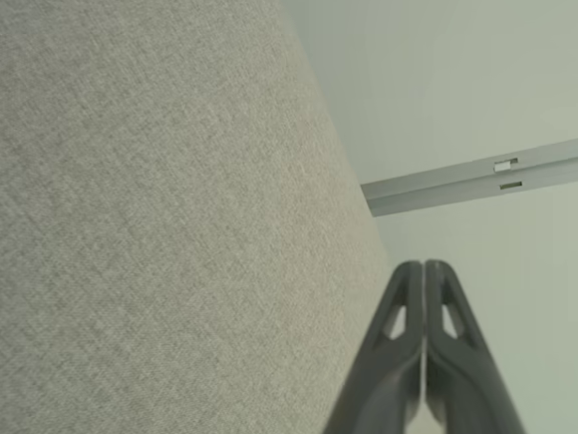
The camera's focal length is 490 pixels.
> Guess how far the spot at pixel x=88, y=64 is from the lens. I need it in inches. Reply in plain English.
By my estimate, the spot at pixel x=88, y=64 is 7.9in from the camera.
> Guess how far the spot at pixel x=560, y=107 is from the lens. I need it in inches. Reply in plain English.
By my estimate, the spot at pixel x=560, y=107 is 22.7in from the camera.
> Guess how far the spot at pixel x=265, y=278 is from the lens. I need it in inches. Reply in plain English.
By my estimate, the spot at pixel x=265, y=278 is 10.6in from the camera.
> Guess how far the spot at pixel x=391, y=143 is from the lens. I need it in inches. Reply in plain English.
By my estimate, the spot at pixel x=391, y=143 is 28.3in from the camera.
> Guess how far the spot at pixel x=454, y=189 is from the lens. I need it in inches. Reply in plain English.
By my estimate, the spot at pixel x=454, y=189 is 27.7in from the camera.
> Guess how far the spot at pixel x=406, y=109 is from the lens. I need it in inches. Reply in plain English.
By my estimate, the spot at pixel x=406, y=109 is 26.7in from the camera.
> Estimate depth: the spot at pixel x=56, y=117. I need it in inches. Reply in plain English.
Relative to the camera, the spot at pixel x=56, y=117 sits at a depth of 7.3in.
